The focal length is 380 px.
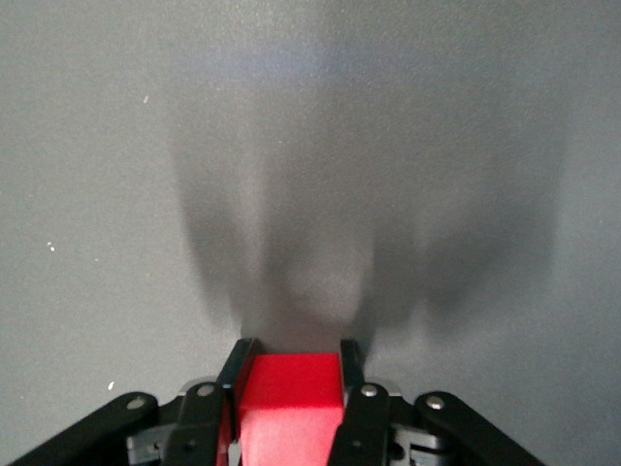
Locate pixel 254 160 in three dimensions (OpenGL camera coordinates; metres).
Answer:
(-0.021, 0.027, -0.136)

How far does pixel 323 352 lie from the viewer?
0.505 ft

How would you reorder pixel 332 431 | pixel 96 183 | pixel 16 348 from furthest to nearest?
1. pixel 16 348
2. pixel 96 183
3. pixel 332 431

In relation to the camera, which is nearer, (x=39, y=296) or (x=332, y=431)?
(x=332, y=431)

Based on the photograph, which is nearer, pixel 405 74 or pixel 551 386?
pixel 405 74

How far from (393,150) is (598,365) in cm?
11.8

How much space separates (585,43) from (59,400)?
25.1 centimetres

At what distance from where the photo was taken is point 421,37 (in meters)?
0.122

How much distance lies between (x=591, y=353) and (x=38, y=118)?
23.0cm

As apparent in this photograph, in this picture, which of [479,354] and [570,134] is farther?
[479,354]

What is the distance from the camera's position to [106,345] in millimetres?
161

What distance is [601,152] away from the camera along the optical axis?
0.418ft

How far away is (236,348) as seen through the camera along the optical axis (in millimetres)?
153

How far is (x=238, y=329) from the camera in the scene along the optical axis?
0.154m

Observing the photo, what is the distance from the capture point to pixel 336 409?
4.73 inches

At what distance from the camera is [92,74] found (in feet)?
0.435

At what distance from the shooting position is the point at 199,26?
0.414 ft

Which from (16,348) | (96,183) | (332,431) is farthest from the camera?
(16,348)

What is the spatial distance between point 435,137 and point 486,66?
0.027m

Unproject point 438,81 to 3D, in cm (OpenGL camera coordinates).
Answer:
(4.2, 5.2, -12.5)

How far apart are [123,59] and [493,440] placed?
0.534 ft

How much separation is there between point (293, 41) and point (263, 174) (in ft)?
0.151

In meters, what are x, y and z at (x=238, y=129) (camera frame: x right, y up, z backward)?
(-0.027, 0.037, -0.134)
